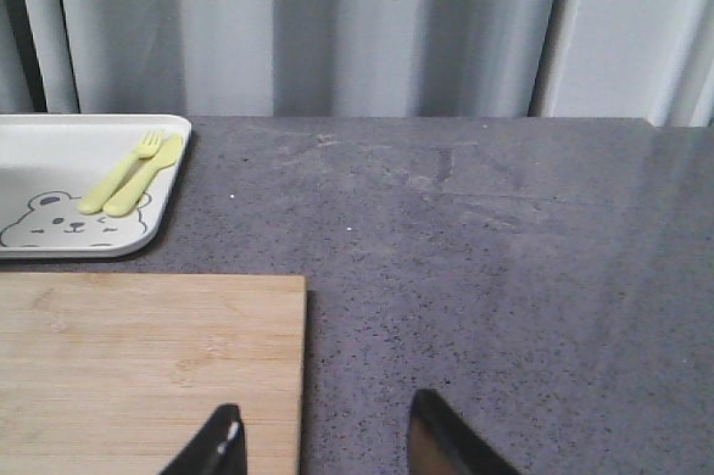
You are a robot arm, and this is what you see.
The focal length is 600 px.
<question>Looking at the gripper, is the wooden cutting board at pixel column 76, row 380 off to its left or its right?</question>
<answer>Left</answer>
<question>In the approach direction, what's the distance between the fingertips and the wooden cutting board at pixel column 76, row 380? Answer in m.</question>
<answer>0.200m</answer>
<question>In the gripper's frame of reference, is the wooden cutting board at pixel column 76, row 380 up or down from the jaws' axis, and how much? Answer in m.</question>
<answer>Down 0.103m</answer>
